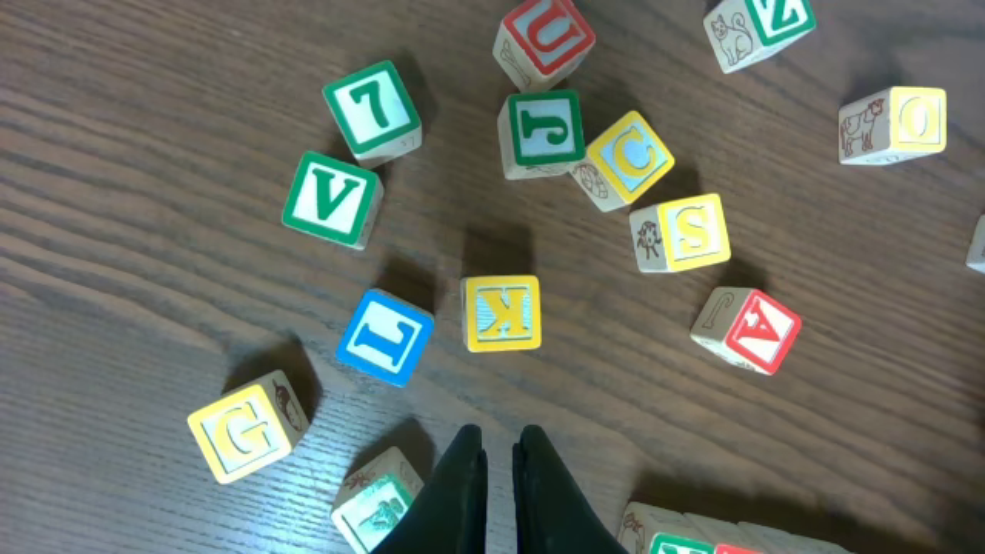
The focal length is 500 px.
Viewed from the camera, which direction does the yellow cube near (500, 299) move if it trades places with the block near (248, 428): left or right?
left
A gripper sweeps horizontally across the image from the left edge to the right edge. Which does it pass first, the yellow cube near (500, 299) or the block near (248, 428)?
the block
